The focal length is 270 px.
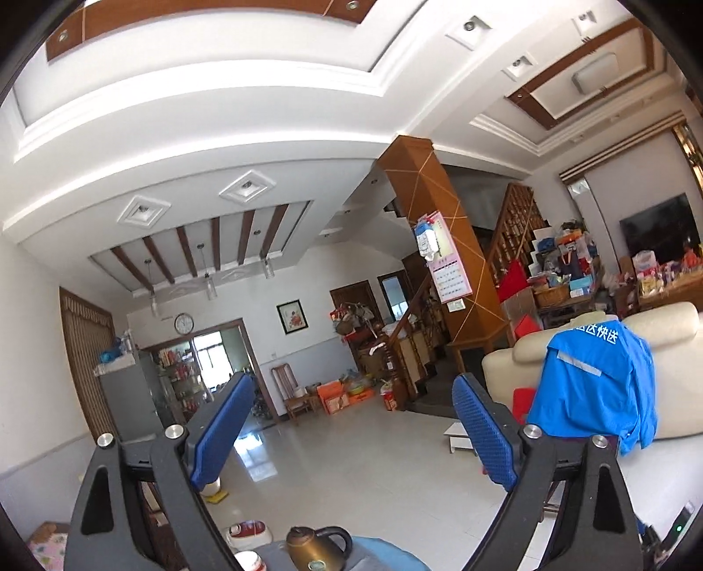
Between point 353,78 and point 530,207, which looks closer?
point 353,78

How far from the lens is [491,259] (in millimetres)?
2647

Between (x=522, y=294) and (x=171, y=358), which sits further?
(x=171, y=358)

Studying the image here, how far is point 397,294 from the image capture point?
19.862 ft

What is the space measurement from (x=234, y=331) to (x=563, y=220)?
638.3 centimetres

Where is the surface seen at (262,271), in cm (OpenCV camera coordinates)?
(-161.2, -55.1, 470.3)

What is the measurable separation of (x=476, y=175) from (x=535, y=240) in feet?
7.18

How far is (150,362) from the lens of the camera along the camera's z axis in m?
2.62

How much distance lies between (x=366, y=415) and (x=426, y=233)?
266.6 cm

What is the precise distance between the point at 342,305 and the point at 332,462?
11.014 ft

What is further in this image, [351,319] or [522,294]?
[351,319]

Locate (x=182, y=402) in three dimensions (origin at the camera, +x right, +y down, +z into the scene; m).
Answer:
(-2.881, 1.724, 3.722)

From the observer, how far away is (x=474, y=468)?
154.1 cm

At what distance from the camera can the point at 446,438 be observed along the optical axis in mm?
2154

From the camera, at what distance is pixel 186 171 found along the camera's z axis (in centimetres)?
145.4

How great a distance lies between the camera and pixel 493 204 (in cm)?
463.9

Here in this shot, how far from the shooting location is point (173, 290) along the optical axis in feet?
12.07

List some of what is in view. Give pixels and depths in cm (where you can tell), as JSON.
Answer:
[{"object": "wooden pillar", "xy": [469, 261], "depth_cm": 199.4}, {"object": "blue jacket", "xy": [593, 387]}, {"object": "chair", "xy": [292, 391], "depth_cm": 446.4}, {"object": "brass-coloured kettle", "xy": [317, 547]}, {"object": "cream sofa", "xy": [668, 334]}]
